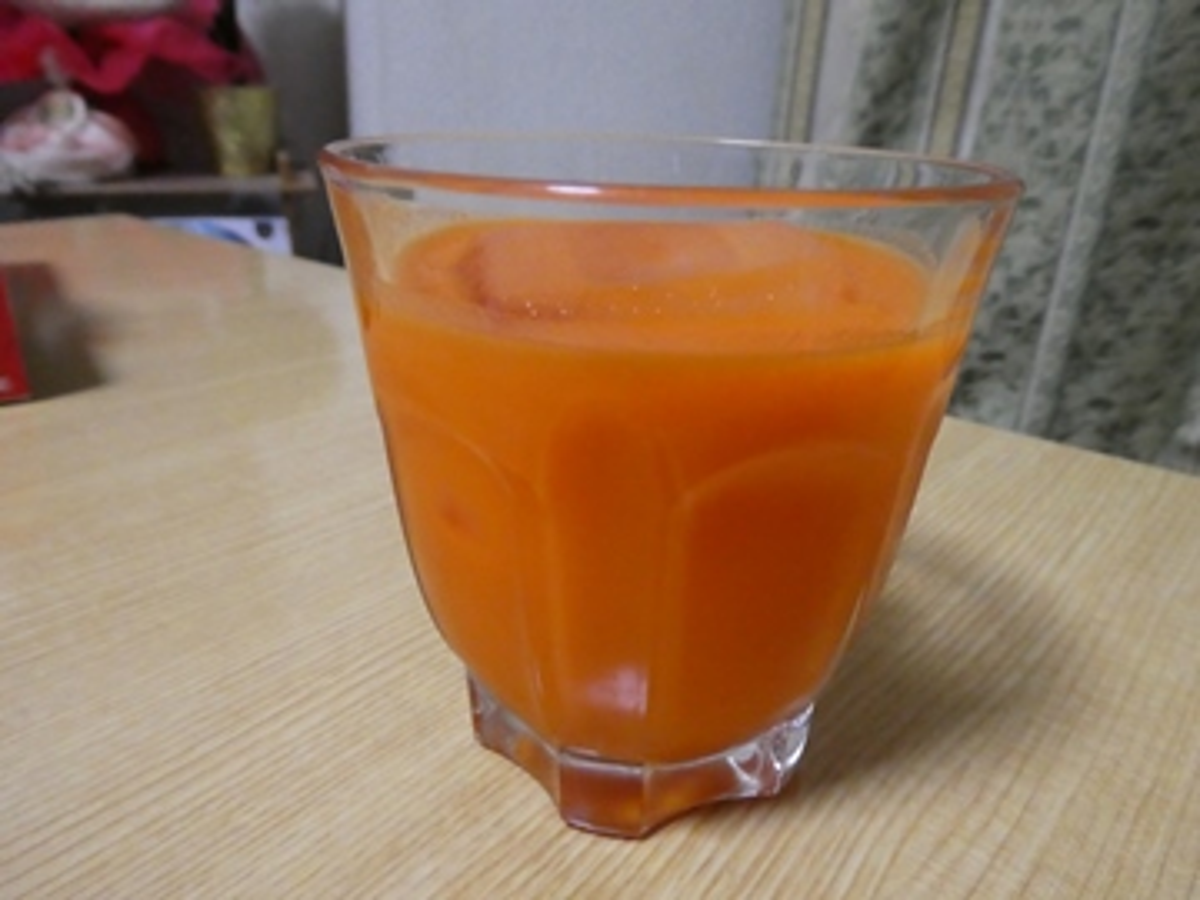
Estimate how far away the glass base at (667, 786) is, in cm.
14.6
